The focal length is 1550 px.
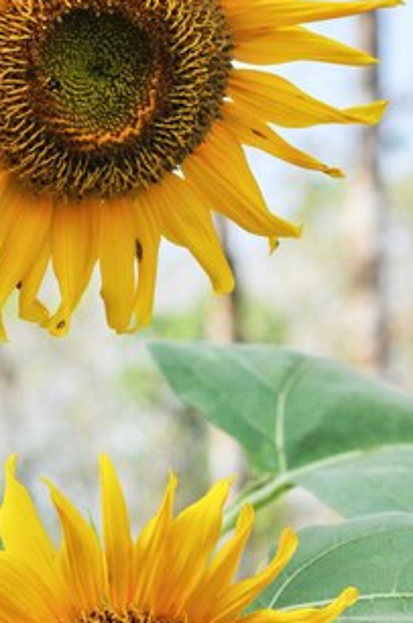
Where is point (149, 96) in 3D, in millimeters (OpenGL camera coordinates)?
(-24, 89, -648)

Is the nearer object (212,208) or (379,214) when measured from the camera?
(212,208)

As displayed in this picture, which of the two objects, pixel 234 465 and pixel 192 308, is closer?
pixel 234 465

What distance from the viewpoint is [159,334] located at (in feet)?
23.8

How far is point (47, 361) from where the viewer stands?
9793 millimetres

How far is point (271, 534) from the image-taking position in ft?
22.9

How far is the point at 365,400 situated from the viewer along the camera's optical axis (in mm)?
891

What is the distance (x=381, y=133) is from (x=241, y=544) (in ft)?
13.8

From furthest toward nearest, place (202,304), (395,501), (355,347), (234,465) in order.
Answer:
(202,304)
(355,347)
(234,465)
(395,501)

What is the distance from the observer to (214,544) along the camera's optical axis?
0.54m

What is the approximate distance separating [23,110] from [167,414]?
24.9ft

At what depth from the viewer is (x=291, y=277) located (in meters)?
9.26

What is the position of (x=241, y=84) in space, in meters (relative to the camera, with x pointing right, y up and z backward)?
(0.01, 0.09, -0.65)

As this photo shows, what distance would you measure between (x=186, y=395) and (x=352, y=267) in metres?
3.27

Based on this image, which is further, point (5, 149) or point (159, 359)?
point (159, 359)

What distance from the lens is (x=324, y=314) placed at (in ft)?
29.6

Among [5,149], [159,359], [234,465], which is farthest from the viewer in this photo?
[234,465]

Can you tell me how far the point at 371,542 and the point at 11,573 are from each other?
0.47 feet

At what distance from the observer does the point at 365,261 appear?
4.00m

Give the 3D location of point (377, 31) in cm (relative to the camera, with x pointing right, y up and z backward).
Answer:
(44, 72, -407)

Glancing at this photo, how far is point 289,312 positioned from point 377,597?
8391mm

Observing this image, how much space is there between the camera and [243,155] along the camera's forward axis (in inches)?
25.7

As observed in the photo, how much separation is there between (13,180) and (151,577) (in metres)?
0.18
